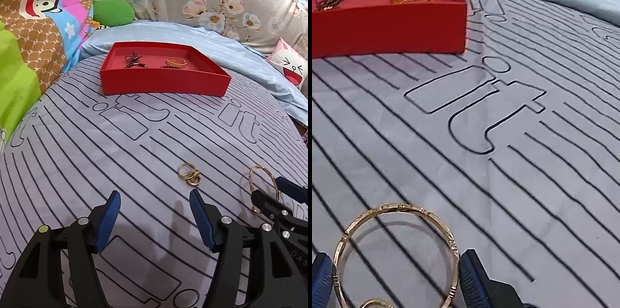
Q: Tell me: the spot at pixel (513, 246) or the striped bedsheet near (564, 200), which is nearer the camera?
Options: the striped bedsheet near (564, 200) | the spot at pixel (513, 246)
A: the spot at pixel (513, 246)
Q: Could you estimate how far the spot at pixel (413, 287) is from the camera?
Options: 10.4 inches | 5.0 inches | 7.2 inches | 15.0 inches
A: 5.0 inches
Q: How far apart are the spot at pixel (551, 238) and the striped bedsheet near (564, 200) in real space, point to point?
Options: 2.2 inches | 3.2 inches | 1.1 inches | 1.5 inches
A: 1.1 inches
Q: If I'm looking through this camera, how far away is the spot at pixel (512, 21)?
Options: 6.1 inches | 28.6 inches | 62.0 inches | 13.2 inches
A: 13.2 inches
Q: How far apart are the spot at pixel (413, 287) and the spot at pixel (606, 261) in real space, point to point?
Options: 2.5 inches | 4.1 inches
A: 4.1 inches
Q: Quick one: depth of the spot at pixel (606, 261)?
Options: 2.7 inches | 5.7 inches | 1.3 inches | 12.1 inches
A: 5.7 inches
